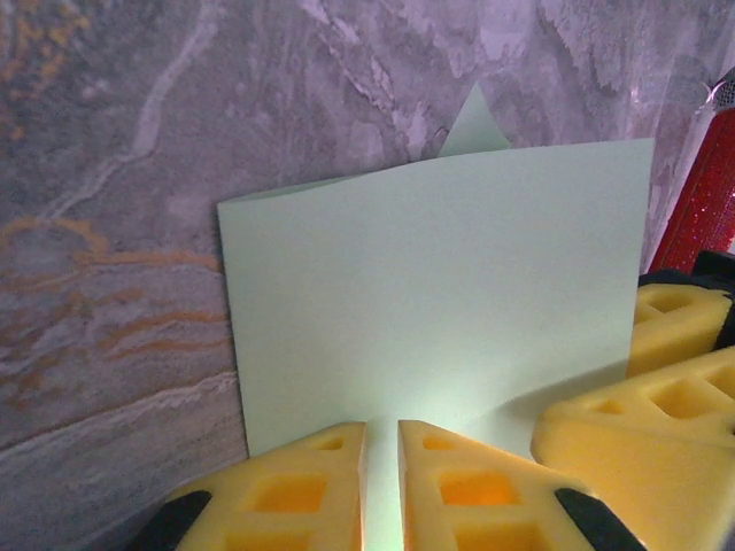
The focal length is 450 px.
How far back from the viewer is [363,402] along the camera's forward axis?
0.292ft

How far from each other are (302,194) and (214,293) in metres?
0.02

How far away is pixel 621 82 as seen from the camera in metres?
0.17

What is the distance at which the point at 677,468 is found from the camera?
8.5 centimetres

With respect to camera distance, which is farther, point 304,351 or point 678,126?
point 678,126

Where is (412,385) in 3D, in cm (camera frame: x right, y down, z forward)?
(0.9, 2.3, 9.7)

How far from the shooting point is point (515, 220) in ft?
0.33

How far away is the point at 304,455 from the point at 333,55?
62 millimetres

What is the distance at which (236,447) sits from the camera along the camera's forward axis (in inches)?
2.80

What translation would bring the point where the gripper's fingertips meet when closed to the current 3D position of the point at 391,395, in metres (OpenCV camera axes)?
(0.002, -0.010, 0.001)

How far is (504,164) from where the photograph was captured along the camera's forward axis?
9.5 centimetres

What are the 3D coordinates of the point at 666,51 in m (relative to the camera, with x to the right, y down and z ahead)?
(0.132, -0.102, 0.201)

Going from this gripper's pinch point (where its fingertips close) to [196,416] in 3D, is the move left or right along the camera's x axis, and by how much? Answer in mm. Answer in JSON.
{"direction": "left", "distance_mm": 26}

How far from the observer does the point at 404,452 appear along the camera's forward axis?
0.246ft

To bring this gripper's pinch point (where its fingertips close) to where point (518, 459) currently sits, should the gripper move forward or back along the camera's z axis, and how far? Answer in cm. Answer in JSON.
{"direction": "back", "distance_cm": 2.1}

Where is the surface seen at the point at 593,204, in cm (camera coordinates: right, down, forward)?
(5.2, -1.7, 10.7)

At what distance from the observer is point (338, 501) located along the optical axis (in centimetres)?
6.2

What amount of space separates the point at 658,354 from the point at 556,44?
86 mm

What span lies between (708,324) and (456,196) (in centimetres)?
8.3

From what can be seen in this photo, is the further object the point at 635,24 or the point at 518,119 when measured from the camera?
the point at 635,24

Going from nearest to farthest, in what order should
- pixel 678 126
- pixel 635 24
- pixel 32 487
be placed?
pixel 32 487 → pixel 635 24 → pixel 678 126

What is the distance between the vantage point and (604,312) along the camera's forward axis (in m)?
0.12

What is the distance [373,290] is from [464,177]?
0.098ft

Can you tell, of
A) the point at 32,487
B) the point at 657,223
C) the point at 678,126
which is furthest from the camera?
the point at 657,223

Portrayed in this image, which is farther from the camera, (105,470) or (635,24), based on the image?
(635,24)

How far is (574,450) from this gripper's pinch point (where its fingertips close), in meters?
0.04

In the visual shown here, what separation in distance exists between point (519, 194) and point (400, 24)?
4.5 centimetres
